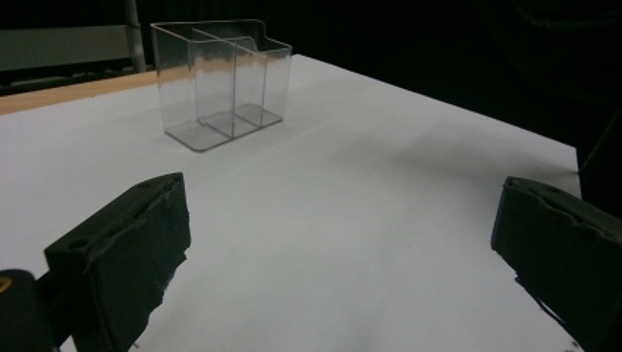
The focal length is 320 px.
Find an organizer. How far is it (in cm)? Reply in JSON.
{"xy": [220, 62], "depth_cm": 27.3}
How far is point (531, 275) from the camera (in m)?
0.08
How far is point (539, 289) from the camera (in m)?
0.07
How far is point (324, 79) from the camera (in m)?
0.54
